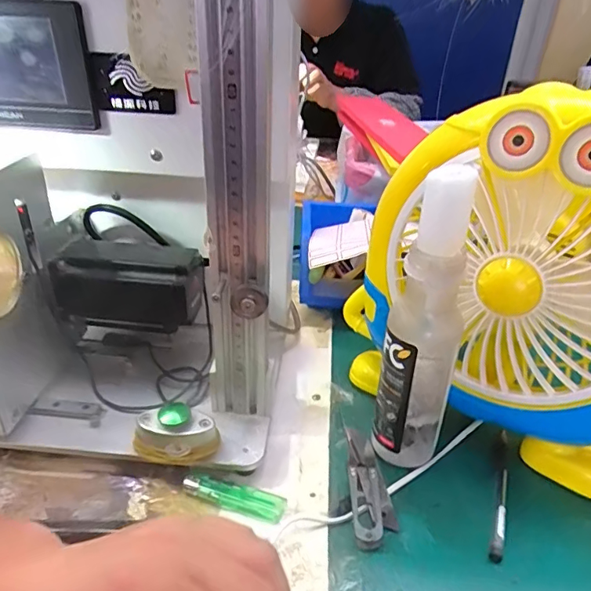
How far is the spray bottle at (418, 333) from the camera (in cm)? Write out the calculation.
Edge pixels: (452, 162), (401, 468)
Actual size across the line of sight: about 21.8 cm
Size in the image = sqrt((452 - 401)^2 + (468 - 162)^2) = 310 px
Focal length: about 500 px
Depth = focal length * actual size / size in the image = 500 * 21.8 / 310 = 35.2 cm
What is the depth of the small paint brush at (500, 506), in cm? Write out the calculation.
Edge pixels: (505, 432), (496, 564)
Actual size across the line of sight: about 10.0 cm
Size in the image = sqrt((505 - 496)^2 + (564 - 432)^2) = 132 px
Depth = focal length * actual size / size in the image = 500 * 10.0 / 132 = 37.9 cm
